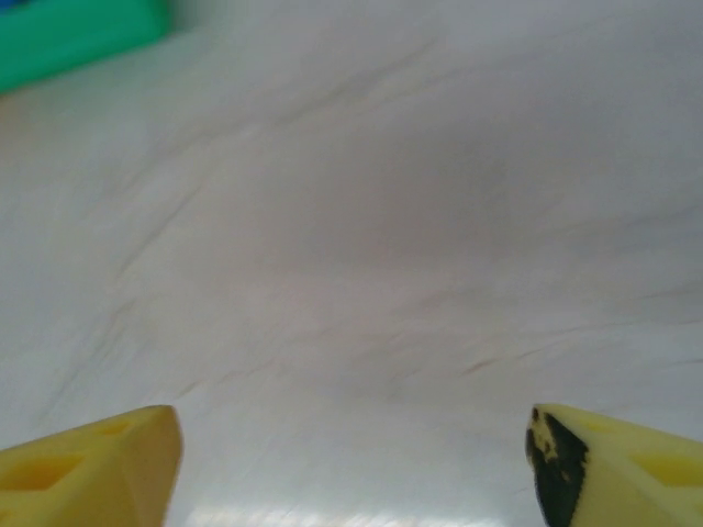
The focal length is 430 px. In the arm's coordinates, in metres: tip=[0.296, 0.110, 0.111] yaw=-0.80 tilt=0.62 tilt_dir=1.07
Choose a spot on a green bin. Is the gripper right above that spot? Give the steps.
Green bin: pixel (77, 33)
Going straight down, the gripper lands at: (400, 372)
Error right in the image ≈ -0.143 m
Error up in the image ≈ 0.158 m
Image right, in the arm's axes = (cos(yaw), sin(yaw)) = (cos(-0.80), sin(-0.80)) = (0.697, -0.717)
Image up, in the arm's axes = (-sin(yaw), cos(yaw)) = (0.717, 0.697)
Move = error right · image right + error up · image up = -0.143 · (0.697, -0.717) + 0.158 · (0.717, 0.697) = (0.014, 0.213) m
New position = tip + move = (0.296, 0.110) + (0.014, 0.213) = (0.310, 0.323) m
Distance to move = √(0.014² + 0.213²) = 0.213 m
Lined up (within 0.02 m)? 0.213 ≥ 0.02, so no
